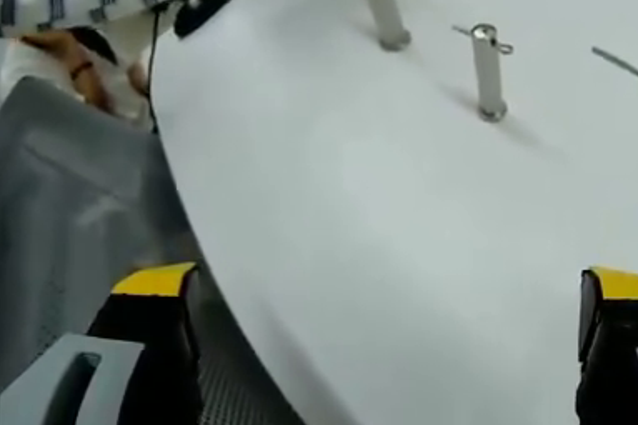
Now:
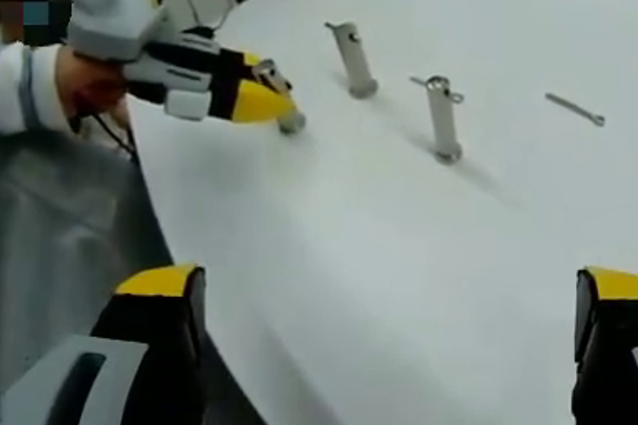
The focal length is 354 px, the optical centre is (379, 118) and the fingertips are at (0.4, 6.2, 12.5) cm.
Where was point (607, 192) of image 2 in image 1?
out of view
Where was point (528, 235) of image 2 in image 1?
[578, 204]
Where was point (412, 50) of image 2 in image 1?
[445, 0]
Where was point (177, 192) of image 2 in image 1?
[199, 160]
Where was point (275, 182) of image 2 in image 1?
[303, 141]
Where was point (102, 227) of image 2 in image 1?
[129, 197]
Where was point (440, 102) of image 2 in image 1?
[486, 53]
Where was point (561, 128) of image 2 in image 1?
[608, 85]
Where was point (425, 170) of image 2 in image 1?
[465, 129]
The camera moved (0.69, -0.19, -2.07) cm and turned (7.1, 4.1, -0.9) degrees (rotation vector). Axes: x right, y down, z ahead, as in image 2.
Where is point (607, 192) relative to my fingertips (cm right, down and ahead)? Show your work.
Match in image 1: out of view, so can't triangulate
Depth ≈ 18.5 cm
Right of the camera ≈ 14.2 cm
Down from the camera ≈ 4.7 cm
Offset = (right, down, depth) - fingertips = (14.2, 4.7, 18.5) - (0.4, 6.2, 12.5) = (13.8, -1.5, 6.0) cm
Between the fingers? no
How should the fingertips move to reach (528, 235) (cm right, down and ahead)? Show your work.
Match in image 1: (578, 204)
Lens distortion: too large to triangulate
Depth ≈ 18.2 cm
Right of the camera ≈ 8.5 cm
Down from the camera ≈ 6.7 cm
Offset = (right, down, depth) - fingertips = (8.5, 6.7, 18.2) - (0.4, 6.2, 12.5) = (8.1, 0.5, 5.7) cm
Between the fingers? no
